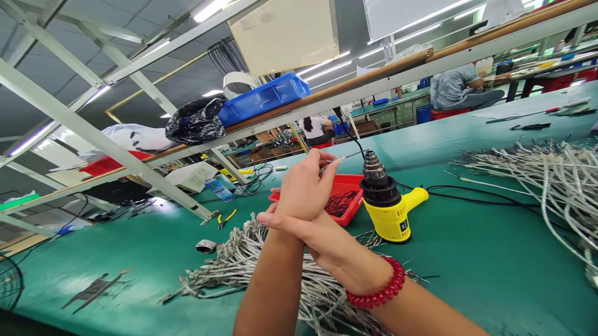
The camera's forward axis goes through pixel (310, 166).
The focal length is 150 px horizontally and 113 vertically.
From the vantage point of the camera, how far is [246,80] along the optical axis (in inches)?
13.41

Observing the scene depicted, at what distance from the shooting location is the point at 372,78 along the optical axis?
0.31m

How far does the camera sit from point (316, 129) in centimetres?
268.9

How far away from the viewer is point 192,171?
132.7 centimetres

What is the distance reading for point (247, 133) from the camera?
432 mm

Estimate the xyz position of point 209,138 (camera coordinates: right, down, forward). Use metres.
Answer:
(-0.247, -0.090, 0.357)

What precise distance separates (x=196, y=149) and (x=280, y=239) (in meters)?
0.53

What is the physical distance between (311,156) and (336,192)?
1.475 feet

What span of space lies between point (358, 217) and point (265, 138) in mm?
3647

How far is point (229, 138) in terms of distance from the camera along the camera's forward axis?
45.4 centimetres

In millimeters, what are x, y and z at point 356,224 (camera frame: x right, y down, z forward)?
(133, 226, 424)

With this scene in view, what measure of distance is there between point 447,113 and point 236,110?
3036 millimetres

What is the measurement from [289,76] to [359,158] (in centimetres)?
137.7

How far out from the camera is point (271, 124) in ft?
1.32

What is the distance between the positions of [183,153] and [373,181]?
0.64m

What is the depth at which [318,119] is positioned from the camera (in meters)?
2.73

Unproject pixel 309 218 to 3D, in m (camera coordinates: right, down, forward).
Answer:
(-0.001, 0.079, 0.166)

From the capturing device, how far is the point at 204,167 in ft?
4.78
